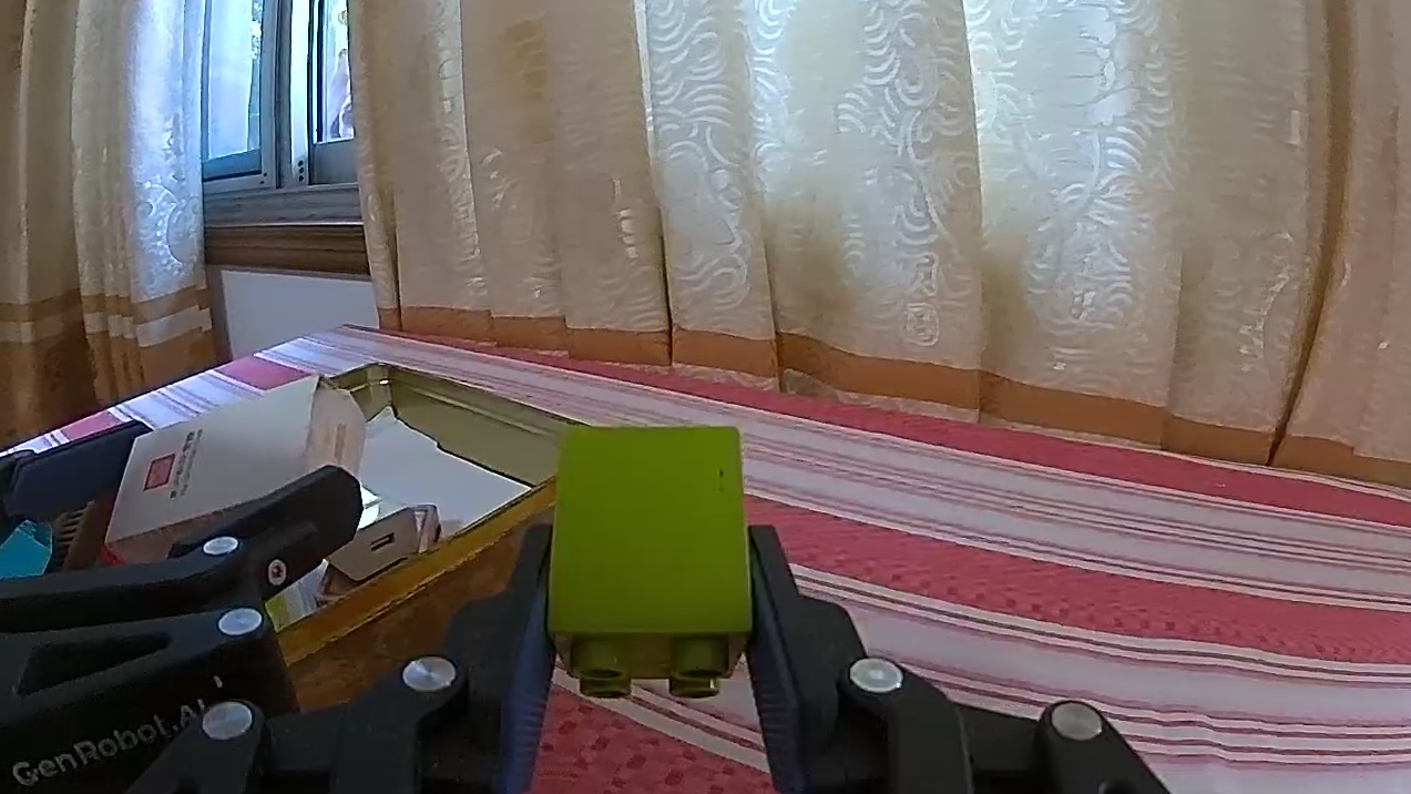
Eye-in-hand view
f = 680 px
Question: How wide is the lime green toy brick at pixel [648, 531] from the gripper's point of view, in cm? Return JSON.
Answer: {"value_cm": 3.1}

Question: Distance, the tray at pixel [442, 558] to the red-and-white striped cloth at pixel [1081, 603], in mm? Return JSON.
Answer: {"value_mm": 276}

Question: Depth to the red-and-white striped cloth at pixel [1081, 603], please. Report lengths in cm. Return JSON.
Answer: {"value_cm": 25.4}

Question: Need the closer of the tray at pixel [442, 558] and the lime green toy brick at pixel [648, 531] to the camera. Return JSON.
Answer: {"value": "lime green toy brick"}

